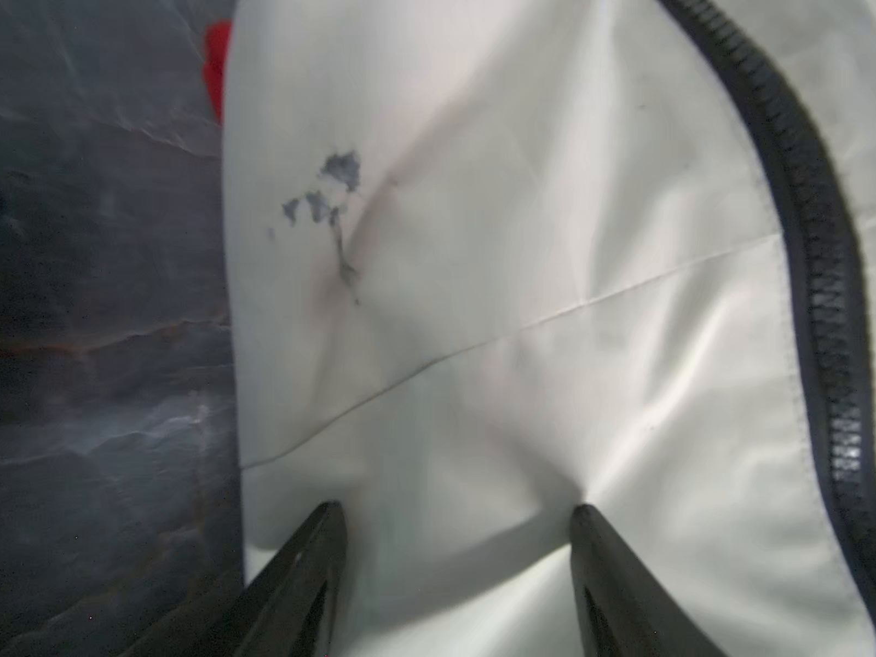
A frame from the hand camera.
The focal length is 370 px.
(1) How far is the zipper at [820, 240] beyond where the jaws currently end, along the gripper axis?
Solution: About 18 mm.
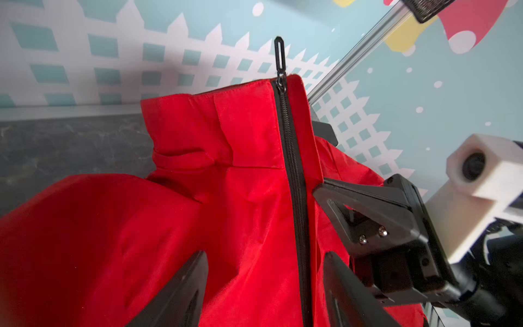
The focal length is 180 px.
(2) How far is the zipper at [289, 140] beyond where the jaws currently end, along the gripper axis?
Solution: About 95 mm.
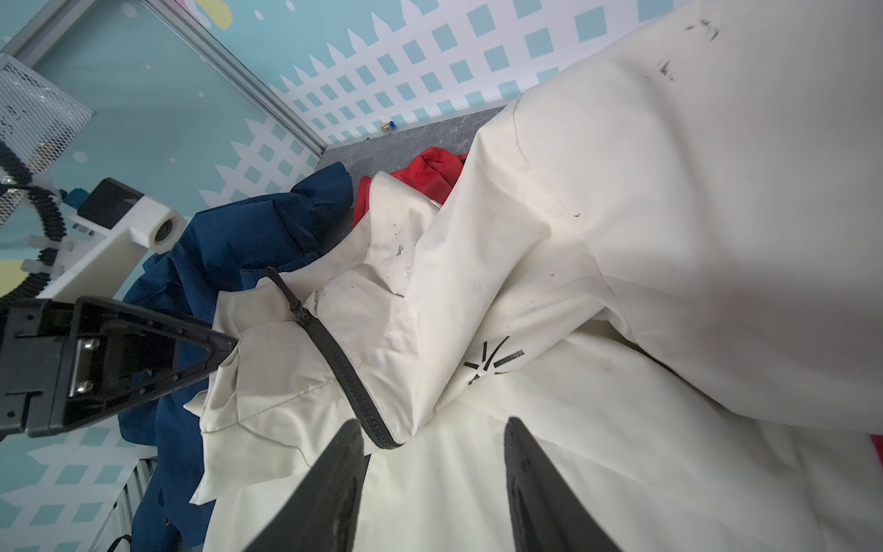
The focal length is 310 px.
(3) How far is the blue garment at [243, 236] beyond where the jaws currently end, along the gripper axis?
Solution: About 343 mm.
